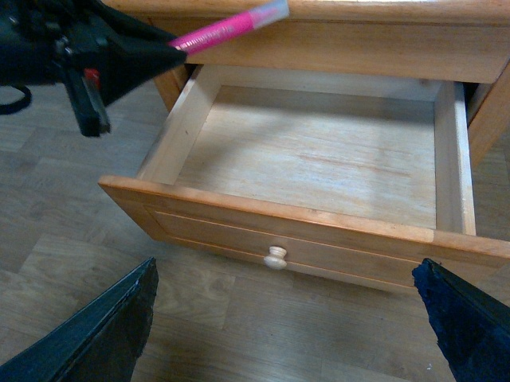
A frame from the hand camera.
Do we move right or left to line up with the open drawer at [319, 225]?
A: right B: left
A
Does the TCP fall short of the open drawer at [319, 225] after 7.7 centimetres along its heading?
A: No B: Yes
B
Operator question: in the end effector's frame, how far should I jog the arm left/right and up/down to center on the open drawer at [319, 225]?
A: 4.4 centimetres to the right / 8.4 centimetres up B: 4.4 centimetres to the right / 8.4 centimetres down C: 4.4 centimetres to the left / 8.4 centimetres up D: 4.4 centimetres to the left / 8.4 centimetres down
B
